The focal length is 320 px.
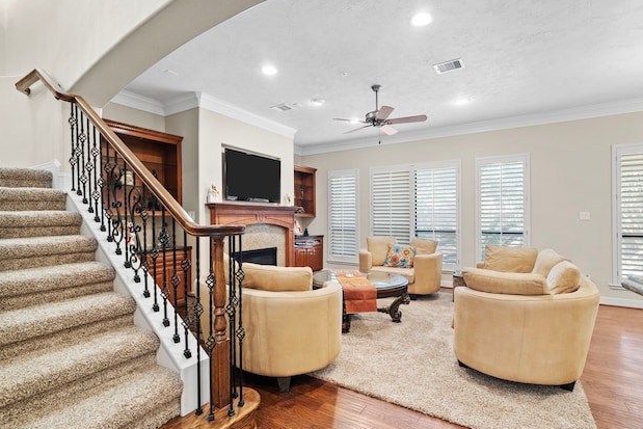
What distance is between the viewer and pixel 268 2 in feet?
8.60

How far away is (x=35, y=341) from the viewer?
1.76m

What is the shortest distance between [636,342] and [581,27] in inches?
129

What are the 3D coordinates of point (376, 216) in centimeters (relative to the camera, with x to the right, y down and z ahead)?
(120, 4, 704)

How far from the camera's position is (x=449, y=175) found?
6.22m

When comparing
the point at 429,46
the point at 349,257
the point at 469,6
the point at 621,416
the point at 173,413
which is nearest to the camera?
the point at 173,413

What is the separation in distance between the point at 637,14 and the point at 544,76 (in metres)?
1.23

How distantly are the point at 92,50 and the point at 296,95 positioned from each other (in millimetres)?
2469

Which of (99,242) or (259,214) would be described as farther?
(259,214)

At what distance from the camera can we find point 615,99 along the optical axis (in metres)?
4.79

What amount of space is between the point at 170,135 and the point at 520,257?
5198 millimetres

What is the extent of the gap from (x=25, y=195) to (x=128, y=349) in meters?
1.75

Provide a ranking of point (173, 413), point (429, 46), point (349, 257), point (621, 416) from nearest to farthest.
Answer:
point (173, 413), point (621, 416), point (429, 46), point (349, 257)

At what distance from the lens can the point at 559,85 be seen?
4.29m

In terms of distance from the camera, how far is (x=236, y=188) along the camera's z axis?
5.13 m

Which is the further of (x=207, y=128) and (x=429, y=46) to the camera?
(x=207, y=128)

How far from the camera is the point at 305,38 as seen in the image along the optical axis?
3.15 m

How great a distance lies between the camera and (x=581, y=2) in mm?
2629

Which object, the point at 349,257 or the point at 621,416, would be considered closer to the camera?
the point at 621,416

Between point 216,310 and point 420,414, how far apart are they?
155cm

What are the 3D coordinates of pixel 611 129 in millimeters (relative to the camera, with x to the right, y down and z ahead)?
(4429, -1303, 4962)

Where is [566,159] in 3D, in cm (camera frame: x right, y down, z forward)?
(396, -89, 524)

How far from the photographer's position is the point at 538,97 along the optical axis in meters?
4.69
